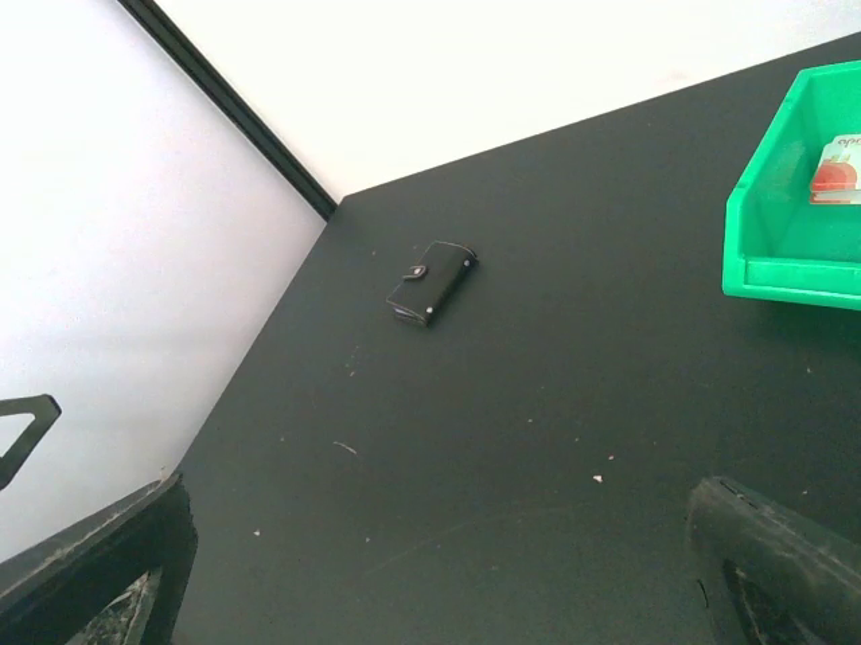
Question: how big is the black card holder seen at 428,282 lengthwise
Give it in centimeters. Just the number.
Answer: 11.3

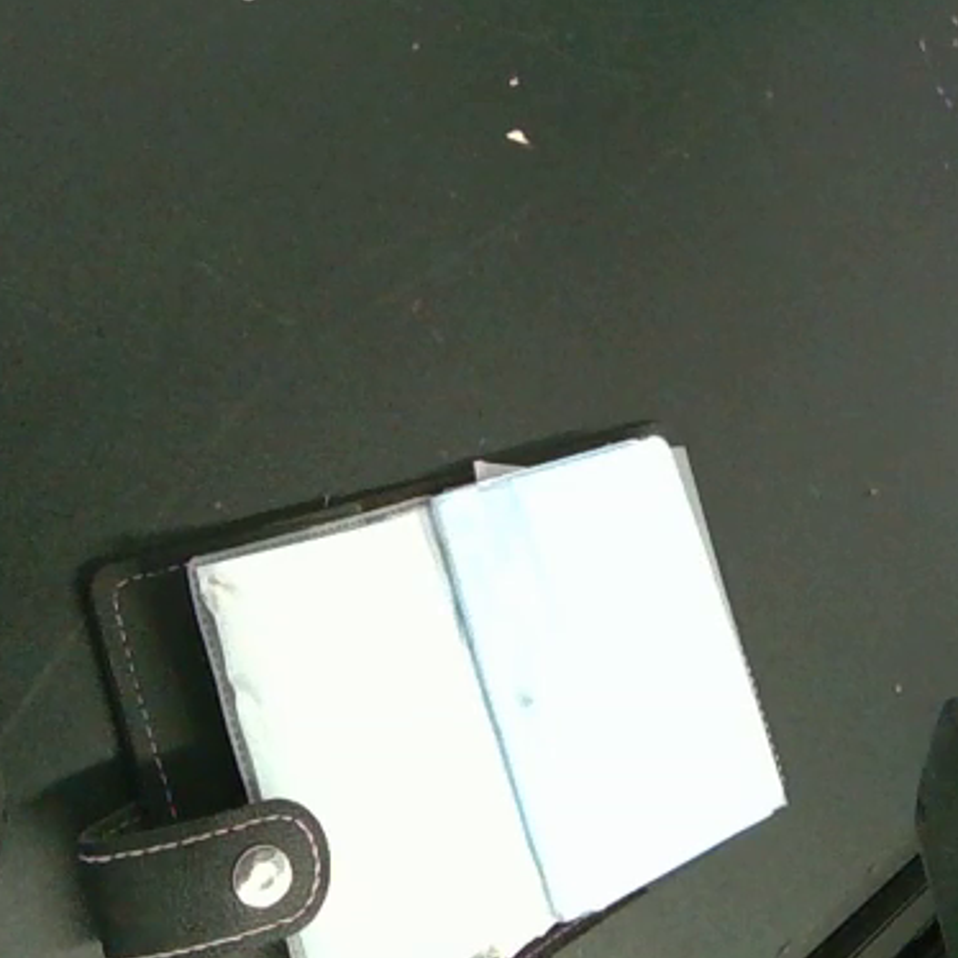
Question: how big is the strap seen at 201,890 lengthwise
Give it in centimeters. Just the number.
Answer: 3.7

